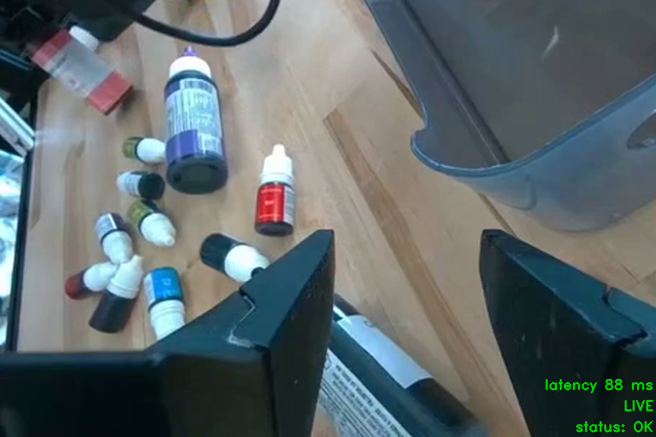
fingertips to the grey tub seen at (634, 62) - 12 cm
